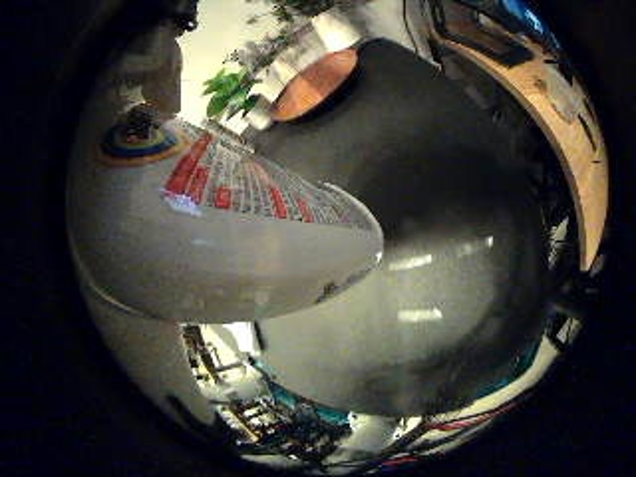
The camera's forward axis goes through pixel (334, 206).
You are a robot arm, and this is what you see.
Depth of pixel (285, 106) minus depth of pixel (315, 173)?
A: 13.2 inches B: 6.2 inches C: 1.4 inches D: 3.0 inches
D

Out of pixel (336, 114) and pixel (362, 169), which is closer in?
A: pixel (362, 169) B: pixel (336, 114)
A

depth from camera for pixel (448, 102)
A: 14.3 inches B: 6.5 inches
B

Camera distance of pixel (468, 187)?
A: 5.3 inches B: 11.5 inches C: 7.8 inches
A

What is the distance between the camera and pixel (470, 203)?
A: 10.5 inches B: 5.2 inches C: 21.2 inches D: 2.5 inches
B

Let me check the distance from pixel (315, 173) to pixel (285, 106).
A: 13.2 inches B: 6.3 inches C: 9.1 inches D: 19.0 inches
C

Give an estimate of the distance between pixel (448, 102) and pixel (468, 187).
A: 8.4 inches B: 5.5 inches
B

How far is pixel (336, 114) away from pixel (470, 203)?
A: 10.6 inches B: 5.9 inches C: 3.2 inches
A

